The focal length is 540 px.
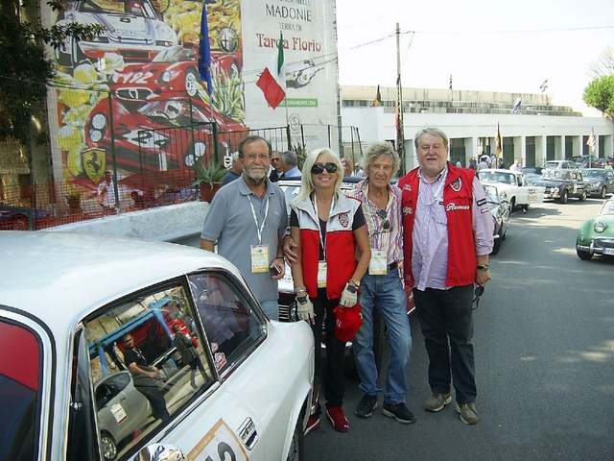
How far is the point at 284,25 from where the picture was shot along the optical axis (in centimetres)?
2142

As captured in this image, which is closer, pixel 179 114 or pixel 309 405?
pixel 309 405

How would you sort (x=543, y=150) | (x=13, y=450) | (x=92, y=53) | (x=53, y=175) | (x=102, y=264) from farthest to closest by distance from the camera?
(x=543, y=150) → (x=92, y=53) → (x=53, y=175) → (x=102, y=264) → (x=13, y=450)

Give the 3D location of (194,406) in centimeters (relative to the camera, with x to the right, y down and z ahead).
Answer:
(-43, 67, 204)

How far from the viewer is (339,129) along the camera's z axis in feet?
76.7

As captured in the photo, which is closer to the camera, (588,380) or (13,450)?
(13,450)

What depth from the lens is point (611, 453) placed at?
3600 millimetres

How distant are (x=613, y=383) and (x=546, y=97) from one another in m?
65.7

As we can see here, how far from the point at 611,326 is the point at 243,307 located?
5.43 m

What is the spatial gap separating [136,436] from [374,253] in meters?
2.48

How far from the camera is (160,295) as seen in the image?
2096 millimetres

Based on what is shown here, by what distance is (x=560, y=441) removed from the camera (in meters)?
3.80

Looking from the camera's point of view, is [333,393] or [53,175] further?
[53,175]

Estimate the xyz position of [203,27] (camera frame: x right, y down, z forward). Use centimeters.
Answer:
(-240, -473, 1256)

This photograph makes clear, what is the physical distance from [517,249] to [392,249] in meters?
9.36

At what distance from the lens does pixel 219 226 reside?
3.88 meters

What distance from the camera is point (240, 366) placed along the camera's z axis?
8.18 feet

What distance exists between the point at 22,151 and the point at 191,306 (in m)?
11.3

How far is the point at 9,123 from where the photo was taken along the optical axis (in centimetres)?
1104

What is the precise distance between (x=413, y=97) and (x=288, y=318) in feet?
135

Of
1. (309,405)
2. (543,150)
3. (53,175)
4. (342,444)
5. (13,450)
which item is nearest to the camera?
(13,450)

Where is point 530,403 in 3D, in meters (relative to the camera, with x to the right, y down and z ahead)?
(1.82, 1.41, 4.39)

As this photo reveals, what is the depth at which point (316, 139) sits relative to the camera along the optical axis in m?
22.8
